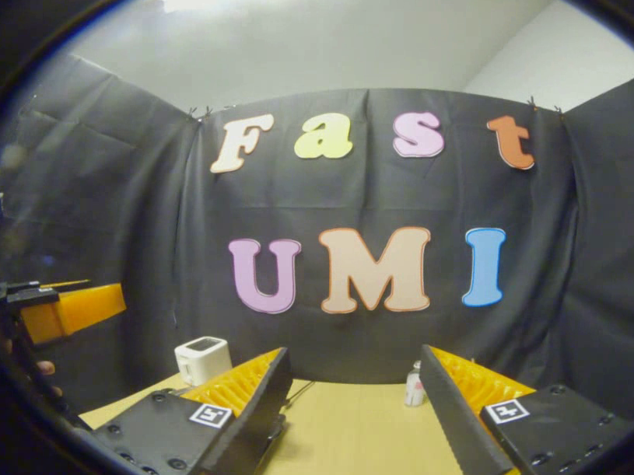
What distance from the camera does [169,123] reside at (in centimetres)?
94.1

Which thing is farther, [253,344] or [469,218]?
[253,344]

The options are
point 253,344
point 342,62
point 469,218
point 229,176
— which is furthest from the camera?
point 342,62

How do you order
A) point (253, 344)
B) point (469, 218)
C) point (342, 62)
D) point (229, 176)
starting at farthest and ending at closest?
point (342, 62)
point (229, 176)
point (253, 344)
point (469, 218)

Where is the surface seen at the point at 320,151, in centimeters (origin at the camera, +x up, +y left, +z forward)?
(36.8, -0.6, 89.8)

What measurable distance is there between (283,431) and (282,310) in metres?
0.479

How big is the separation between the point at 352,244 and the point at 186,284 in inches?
28.67

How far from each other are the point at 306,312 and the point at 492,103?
1.308 meters

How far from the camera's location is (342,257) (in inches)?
33.00

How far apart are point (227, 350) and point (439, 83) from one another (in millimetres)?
2132

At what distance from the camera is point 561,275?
0.614 m

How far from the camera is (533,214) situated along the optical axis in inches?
27.17

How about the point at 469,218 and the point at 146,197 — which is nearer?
the point at 469,218

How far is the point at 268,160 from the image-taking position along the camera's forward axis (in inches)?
37.37

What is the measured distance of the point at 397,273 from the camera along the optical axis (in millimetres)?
790

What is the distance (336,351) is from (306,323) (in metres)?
0.160

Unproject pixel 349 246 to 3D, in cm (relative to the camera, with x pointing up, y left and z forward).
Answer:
(-3.6, -11.0, 83.8)

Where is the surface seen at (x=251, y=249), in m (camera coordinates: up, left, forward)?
(-0.050, 0.242, 0.895)

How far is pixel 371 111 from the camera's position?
35.14 inches

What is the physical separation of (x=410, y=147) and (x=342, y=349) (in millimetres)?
886

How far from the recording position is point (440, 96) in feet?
2.746

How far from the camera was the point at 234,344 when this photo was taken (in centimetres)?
88.4
